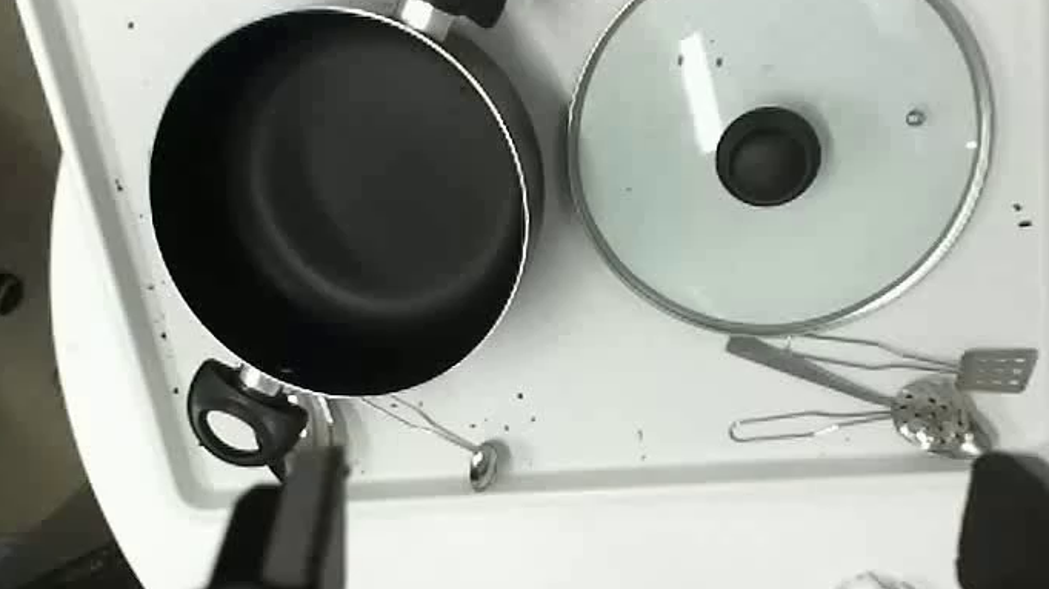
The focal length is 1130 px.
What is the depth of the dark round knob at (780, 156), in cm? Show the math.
Actual size ≈ 5.8 cm
Edges: (715, 156), (820, 156)
Size in pixels = 820 - 715 = 105 px
Depth = focal length × actual size / size in pixels = 1130 × 5.8 / 105 = 62.4 cm
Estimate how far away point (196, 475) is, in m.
0.921
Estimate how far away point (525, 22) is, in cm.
71.4
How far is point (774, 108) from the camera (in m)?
0.655
